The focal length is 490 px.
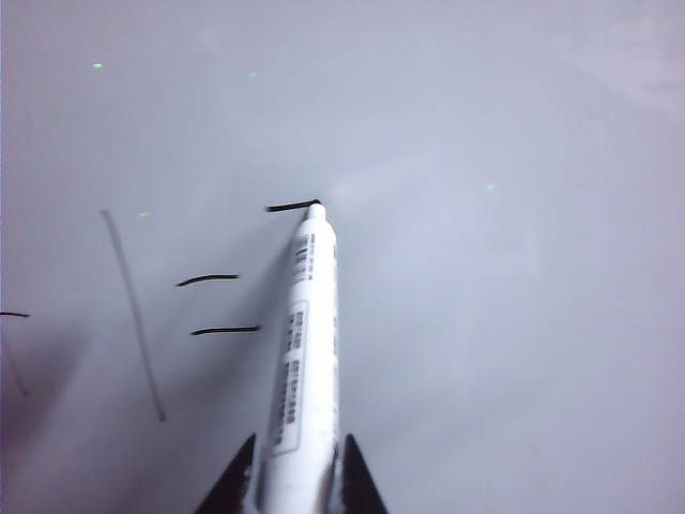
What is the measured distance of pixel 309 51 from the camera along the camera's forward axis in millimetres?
165

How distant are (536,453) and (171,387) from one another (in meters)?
0.186

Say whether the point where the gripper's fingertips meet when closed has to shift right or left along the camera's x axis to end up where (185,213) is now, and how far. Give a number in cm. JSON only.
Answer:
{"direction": "left", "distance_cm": 6.1}

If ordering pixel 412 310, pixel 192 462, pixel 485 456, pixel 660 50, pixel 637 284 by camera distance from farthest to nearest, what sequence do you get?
pixel 192 462, pixel 485 456, pixel 412 310, pixel 637 284, pixel 660 50

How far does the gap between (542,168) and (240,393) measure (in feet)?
0.591

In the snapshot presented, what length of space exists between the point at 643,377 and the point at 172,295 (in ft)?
0.671

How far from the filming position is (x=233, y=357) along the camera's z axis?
0.241m

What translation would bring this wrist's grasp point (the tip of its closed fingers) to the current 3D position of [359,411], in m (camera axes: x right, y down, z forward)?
(0.014, 0.039, 0.141)

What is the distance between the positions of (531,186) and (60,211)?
203 mm

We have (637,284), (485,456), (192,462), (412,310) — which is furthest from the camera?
(192,462)

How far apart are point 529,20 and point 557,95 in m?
0.024

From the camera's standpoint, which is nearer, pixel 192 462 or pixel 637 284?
pixel 637 284

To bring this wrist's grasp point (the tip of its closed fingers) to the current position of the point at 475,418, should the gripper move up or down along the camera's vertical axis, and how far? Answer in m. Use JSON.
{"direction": "down", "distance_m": 0.036}

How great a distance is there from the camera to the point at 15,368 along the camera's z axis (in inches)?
11.43

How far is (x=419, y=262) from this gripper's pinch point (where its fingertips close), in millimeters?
108

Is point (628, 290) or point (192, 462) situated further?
point (192, 462)

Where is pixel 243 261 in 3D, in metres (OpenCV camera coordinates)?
(-0.046, 0.003, 0.212)

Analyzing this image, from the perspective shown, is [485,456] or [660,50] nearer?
[660,50]

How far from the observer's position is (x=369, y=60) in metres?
0.162

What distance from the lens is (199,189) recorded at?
0.201 meters

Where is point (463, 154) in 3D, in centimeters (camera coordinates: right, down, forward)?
(4.0, -3.5, 16.8)

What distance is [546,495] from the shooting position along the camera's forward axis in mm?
232

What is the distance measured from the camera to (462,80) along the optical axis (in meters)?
0.157

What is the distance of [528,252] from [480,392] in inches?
2.79

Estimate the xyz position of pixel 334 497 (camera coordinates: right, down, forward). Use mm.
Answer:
(-2, 40, 81)

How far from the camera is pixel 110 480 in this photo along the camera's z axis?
32.2cm

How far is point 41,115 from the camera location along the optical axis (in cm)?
20.4
